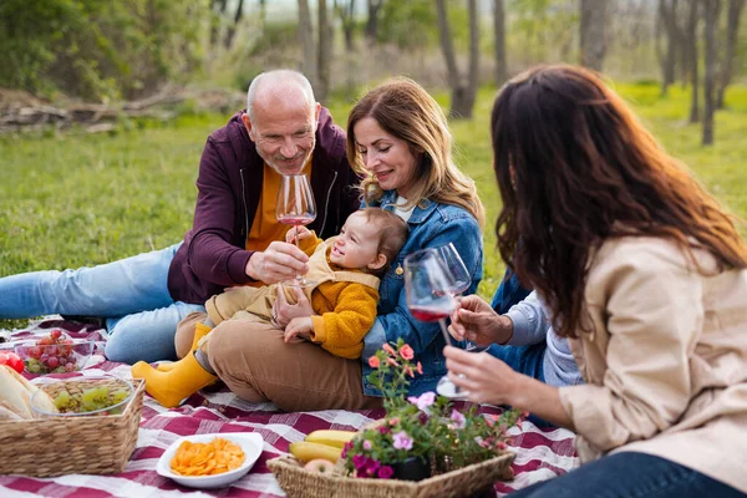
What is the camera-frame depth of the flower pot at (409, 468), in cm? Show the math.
Edge pixels: (394, 472), (430, 467)
Physical size across the view ~ 13.2 cm
Apparent size = sqrt((430 - 394)**2 + (472 - 467)**2) = 36 px
Focal length ~ 820 px
Distance from the camera = focal length * physical size / apparent size = 820 * 13.2 / 36 = 300.7 cm
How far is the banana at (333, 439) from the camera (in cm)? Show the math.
Edge pixels: (306, 436), (352, 439)
Physical size across the view ~ 18.7 cm
Apparent size = sqrt((352 - 306)**2 + (439 - 436)**2) = 46 px
Distance from the camera = focal length * physical size / apparent size = 820 * 18.7 / 46 = 333.3 cm
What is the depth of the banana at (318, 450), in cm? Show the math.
Edge pixels: (288, 449), (340, 457)
Physical size across the view ~ 20.6 cm
Apparent size = sqrt((340 - 288)**2 + (457 - 449)**2) = 53 px
Distance from the camera = focal length * physical size / apparent size = 820 * 20.6 / 53 = 318.7 cm
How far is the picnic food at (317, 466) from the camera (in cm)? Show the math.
Edge pixels: (304, 465), (335, 467)
Physical size across the view ~ 11.8 cm
Apparent size = sqrt((335 - 304)**2 + (467 - 465)**2) = 31 px
Distance from the camera = focal length * physical size / apparent size = 820 * 11.8 / 31 = 312.1 cm
